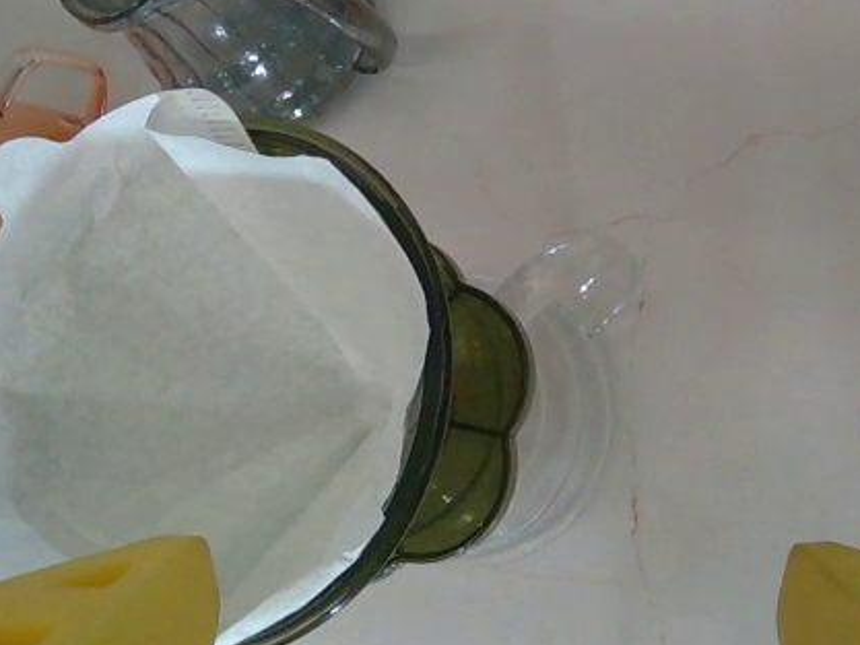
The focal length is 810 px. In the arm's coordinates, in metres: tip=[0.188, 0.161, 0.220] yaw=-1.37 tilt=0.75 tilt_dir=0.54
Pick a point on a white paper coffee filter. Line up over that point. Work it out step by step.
White paper coffee filter: at (190, 351)
Where the gripper would land: (669, 517)
Gap right in the picture ~ -0.099 m
Gap up in the picture ~ 0.042 m
Picture right, in the arm's axes = (cos(yaw), sin(yaw)) = (cos(-1.37), sin(-1.37)) = (0.199, -0.980)
Picture up, in the arm's axes = (-sin(yaw), cos(yaw)) = (0.980, 0.199)
Move = gap right * picture right + gap up * picture up = -0.099 * (0.199, -0.980) + 0.042 * (0.980, 0.199) = (0.021, 0.105) m
Goal = tip + move = (0.188, 0.161) + (0.021, 0.105) = (0.209, 0.266) m
Length of the move = sqrt(0.021**2 + 0.105**2) = 0.107 m
Lined up already (within 0.02 m)? 0.107 >= 0.02, so no
